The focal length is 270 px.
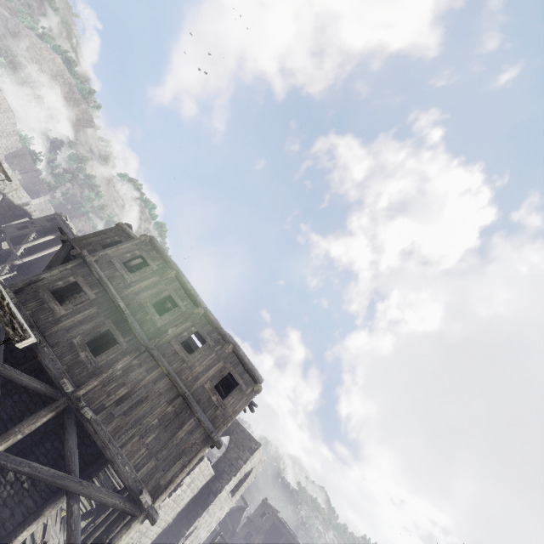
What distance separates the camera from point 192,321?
12414mm

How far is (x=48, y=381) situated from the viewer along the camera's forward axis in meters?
11.1

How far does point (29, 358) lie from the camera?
1112cm

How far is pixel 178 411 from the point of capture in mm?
10648

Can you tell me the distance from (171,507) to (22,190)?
38.7m

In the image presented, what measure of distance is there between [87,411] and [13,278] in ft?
87.7

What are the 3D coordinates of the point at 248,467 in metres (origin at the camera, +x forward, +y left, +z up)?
(26.12, 2.25, -18.74)

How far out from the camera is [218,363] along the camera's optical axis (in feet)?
39.6

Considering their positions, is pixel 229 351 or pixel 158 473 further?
pixel 229 351

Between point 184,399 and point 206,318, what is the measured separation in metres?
3.48

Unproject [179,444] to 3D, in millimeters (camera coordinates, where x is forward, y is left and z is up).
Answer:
(10242, 3473, -6513)

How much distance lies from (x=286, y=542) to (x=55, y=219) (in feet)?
162

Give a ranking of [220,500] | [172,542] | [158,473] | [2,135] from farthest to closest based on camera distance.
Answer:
[2,135]
[220,500]
[172,542]
[158,473]

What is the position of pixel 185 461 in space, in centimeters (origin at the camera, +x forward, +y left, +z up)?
(1008, 320, -701)

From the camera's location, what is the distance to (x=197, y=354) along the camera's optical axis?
1184cm

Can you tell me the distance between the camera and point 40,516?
941cm

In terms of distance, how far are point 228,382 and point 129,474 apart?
573 cm

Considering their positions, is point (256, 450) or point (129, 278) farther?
point (256, 450)

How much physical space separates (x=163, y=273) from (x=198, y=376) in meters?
4.99

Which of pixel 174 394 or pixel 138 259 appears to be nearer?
pixel 174 394

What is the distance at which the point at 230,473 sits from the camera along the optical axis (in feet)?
80.3

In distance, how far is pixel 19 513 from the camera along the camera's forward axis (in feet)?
30.6

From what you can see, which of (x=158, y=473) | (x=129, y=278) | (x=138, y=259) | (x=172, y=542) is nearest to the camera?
(x=158, y=473)
